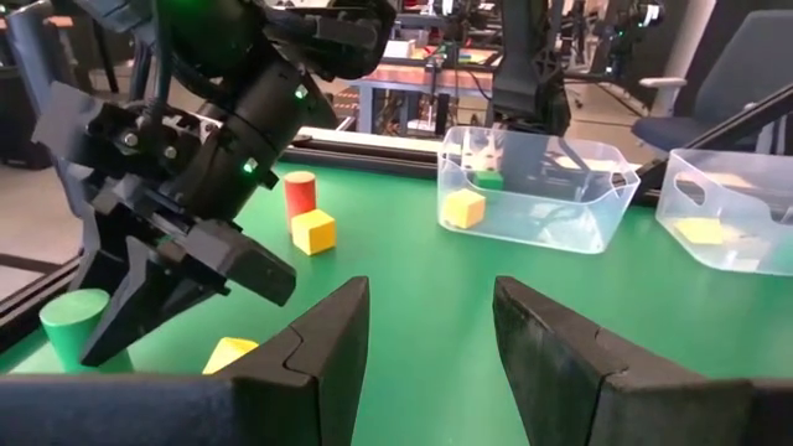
To wedge a folded napkin into the gap between the green block @ column 491, row 179 and the yellow wedge block @ column 232, row 347, which side of the yellow wedge block @ column 232, row 347 should it go against, from the camera's view: left or right? right
Suppose a coordinate system puts the green cylinder @ column 70, row 316 at a higher x than the yellow wedge block @ column 232, row 347. Toward which image side, left or right, does x increase? left
Advising a photographer using on-camera flash on two matching objects: which risks being underexposed, the green cylinder @ column 70, row 316 or the green block @ column 491, row 179? the green block
If the camera's far clipping plane were pulled steadily inward, which of the green block @ column 491, row 179 or the green cylinder @ column 70, row 316 would get clipped first? the green block
If I drag the green block @ column 491, row 179 straight toward the green cylinder @ column 70, row 316, which way does it move in the image, left or right? left
